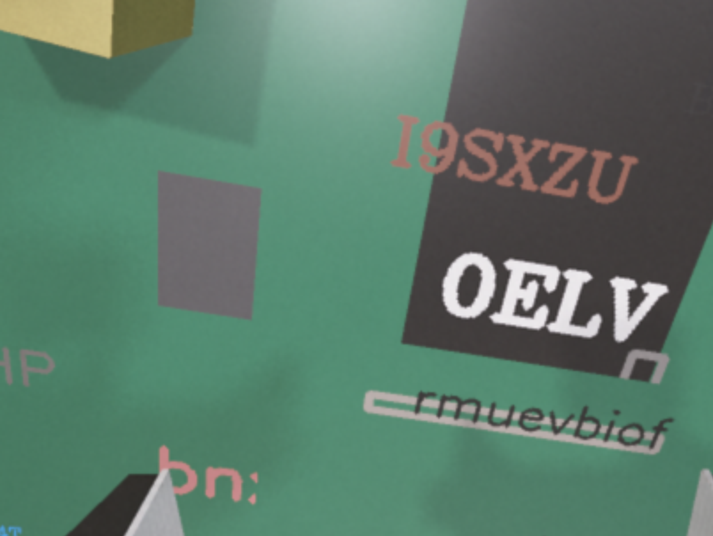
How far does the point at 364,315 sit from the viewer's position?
0.257 meters

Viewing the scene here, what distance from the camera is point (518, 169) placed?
22.9 centimetres

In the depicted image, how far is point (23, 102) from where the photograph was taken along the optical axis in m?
0.236

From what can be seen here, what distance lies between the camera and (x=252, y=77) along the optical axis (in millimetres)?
225

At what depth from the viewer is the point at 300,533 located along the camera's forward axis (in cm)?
30.7

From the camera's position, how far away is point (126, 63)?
0.228m

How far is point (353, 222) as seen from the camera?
0.242 metres

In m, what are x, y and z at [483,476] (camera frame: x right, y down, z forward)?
(0.057, 0.093, 0.285)

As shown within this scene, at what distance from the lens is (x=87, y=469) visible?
300mm

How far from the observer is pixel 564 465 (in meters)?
0.279

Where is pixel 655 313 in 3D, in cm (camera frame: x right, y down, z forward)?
(11.6, 1.7, 24.6)

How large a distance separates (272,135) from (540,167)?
93mm

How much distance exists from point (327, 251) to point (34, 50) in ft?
0.375

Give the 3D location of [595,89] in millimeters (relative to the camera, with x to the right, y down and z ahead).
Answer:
(79, -59, 216)
